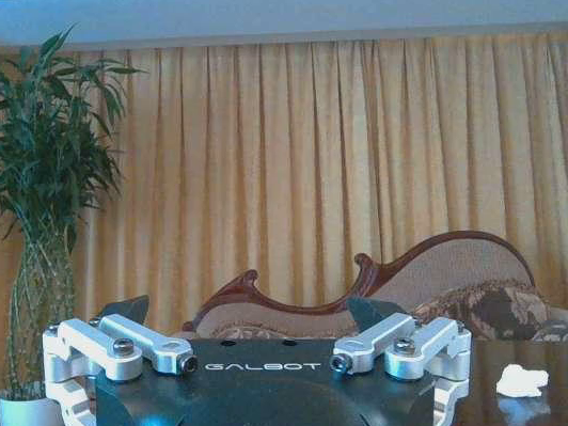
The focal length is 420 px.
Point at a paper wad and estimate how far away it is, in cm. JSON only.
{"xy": [522, 379], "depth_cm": 57.4}
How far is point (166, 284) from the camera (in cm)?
268.2
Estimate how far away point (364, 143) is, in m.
2.626
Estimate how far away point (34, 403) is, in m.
1.883
